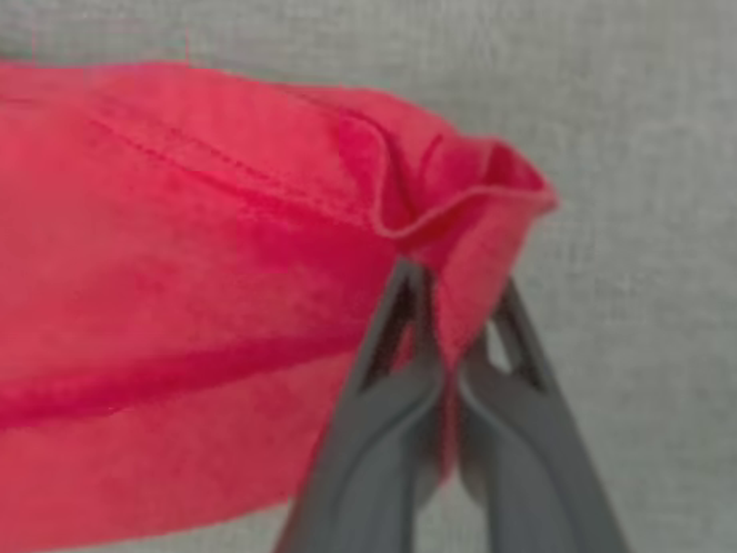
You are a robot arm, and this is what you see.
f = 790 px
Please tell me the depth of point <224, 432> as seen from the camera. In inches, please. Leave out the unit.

8.3

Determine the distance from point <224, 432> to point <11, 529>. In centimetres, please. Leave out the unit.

5.7

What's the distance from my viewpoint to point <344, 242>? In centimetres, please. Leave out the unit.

20.3

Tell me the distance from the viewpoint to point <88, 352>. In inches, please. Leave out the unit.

8.2

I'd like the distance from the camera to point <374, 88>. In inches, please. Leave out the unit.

8.5

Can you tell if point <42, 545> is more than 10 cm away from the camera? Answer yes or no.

yes

